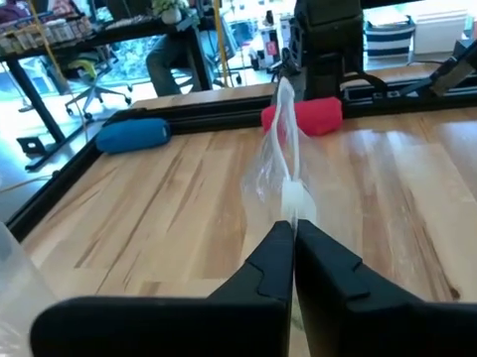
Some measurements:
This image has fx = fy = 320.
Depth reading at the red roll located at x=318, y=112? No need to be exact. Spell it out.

forty-four centimetres

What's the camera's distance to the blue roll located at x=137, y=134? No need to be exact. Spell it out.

fifty centimetres

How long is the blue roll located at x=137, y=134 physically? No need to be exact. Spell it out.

twelve centimetres

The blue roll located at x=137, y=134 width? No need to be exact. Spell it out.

five centimetres

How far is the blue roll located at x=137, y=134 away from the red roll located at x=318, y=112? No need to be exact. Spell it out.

twenty-eight centimetres

